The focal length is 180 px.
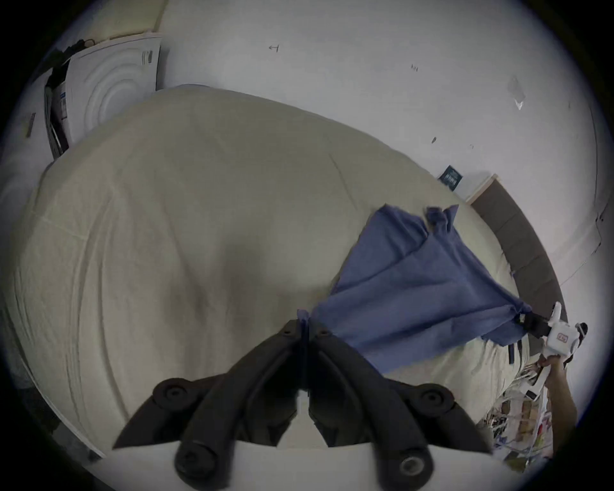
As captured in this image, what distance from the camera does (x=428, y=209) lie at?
41.3cm

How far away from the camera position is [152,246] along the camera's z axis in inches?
6.06

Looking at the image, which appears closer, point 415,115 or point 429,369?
point 429,369

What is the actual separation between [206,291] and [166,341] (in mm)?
65

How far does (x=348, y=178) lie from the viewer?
36.7 centimetres

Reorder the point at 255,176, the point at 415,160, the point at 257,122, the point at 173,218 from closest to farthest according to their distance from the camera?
the point at 173,218
the point at 255,176
the point at 257,122
the point at 415,160

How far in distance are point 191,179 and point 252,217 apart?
118 mm

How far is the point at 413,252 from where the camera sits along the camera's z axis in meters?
0.288

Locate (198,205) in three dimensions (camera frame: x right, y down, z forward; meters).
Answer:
(-0.140, -0.053, 0.202)

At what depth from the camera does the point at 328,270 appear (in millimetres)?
218

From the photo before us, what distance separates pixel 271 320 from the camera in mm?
164

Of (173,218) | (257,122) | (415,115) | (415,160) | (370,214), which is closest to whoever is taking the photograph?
(173,218)

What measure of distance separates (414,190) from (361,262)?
44.2cm

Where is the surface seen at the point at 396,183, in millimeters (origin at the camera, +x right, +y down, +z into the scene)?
(264, -188, 477)

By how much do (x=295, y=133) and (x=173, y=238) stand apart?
0.408 m

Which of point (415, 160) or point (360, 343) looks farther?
point (415, 160)

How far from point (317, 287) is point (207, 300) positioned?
0.386ft

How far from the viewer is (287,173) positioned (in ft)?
0.978

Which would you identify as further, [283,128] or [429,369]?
[283,128]

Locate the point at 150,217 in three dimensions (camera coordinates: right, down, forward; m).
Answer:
(-0.194, -0.036, 0.168)

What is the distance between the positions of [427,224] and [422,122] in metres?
0.766

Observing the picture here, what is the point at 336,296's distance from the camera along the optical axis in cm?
19.6

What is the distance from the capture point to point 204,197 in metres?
0.211
